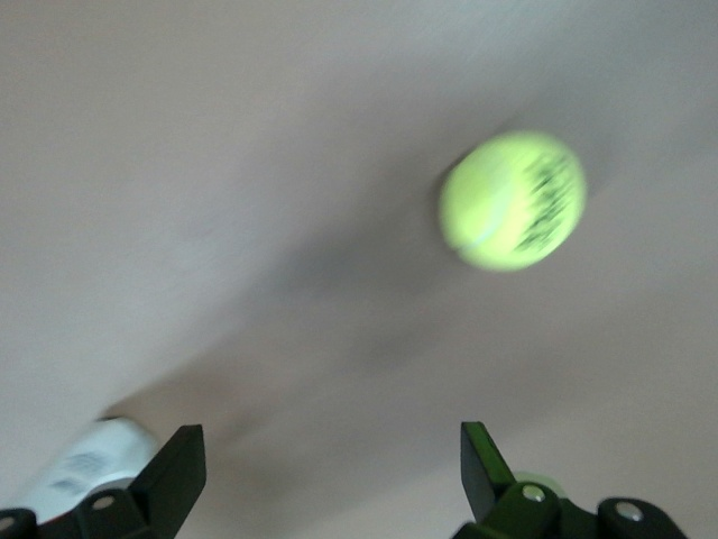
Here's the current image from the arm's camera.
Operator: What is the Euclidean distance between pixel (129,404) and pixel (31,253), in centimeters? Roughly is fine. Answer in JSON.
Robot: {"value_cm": 16}
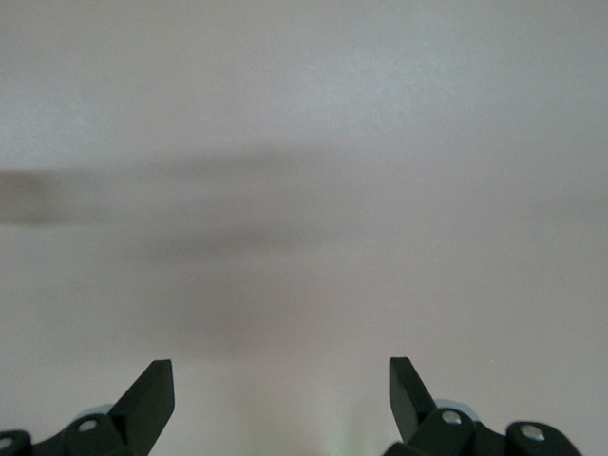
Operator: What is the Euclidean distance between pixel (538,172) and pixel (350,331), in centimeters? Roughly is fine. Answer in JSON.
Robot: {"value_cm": 36}
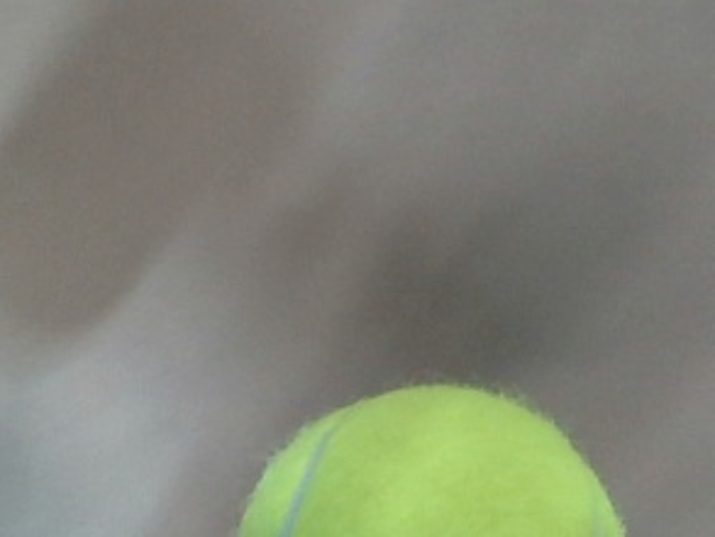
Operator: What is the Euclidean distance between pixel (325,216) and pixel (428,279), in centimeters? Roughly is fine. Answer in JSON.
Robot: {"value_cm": 5}
